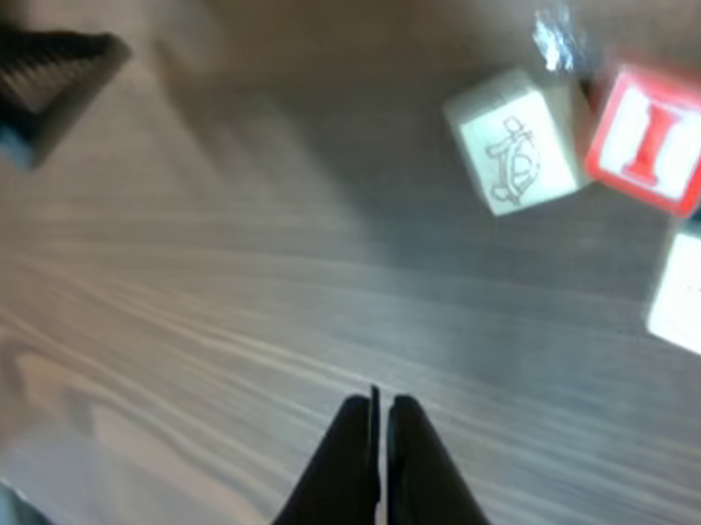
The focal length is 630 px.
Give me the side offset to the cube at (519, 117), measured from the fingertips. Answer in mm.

Right by 38 millimetres

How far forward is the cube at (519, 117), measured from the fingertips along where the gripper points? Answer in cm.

Approximately 9.7 centimetres

